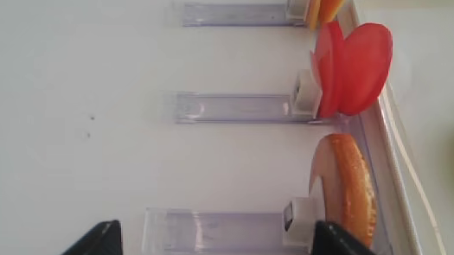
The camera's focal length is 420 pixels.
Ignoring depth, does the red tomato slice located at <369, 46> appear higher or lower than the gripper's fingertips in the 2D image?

higher

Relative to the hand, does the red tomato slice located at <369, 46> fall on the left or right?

right

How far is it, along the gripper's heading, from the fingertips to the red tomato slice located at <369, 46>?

247 mm

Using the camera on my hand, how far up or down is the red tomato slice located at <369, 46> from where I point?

15 mm up

